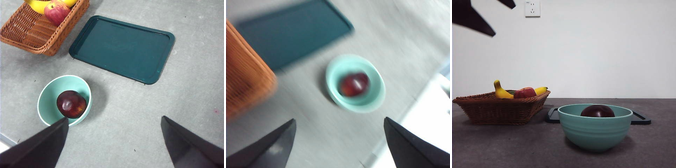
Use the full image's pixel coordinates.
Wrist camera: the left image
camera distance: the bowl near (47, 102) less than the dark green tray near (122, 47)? yes
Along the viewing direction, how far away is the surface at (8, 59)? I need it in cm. about 49.7 cm
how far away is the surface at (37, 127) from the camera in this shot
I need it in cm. about 38.5 cm
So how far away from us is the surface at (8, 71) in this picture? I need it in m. about 0.475 m
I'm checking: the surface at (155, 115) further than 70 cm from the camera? no
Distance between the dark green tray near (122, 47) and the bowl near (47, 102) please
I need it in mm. about 239 mm
